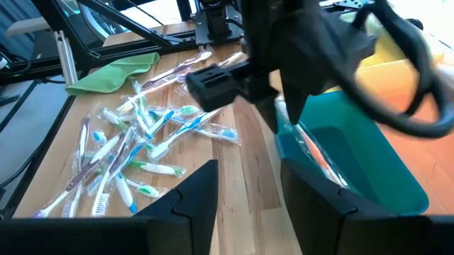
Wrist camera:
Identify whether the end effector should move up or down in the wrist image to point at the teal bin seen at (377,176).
Shift down.
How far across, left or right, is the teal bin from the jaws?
I'd say 17.4 centimeters to the right.
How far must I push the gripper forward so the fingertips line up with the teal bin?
Estimated 15.3 centimeters.
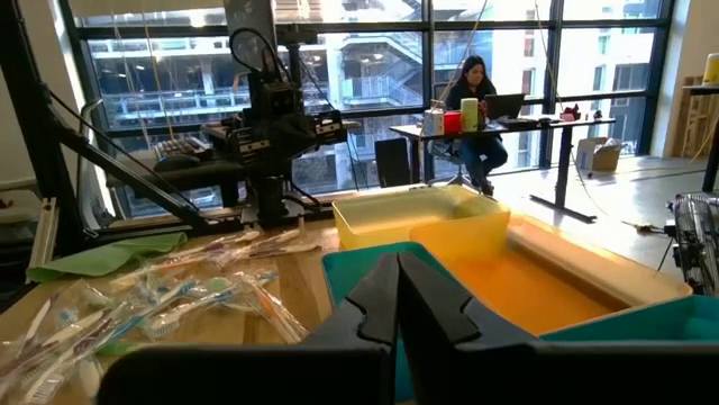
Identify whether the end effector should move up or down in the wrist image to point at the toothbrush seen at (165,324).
Shift down.
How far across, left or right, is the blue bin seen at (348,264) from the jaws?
I'd say 3.4 centimeters to the left.
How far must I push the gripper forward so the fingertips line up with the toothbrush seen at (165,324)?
Estimated 23.0 centimeters.
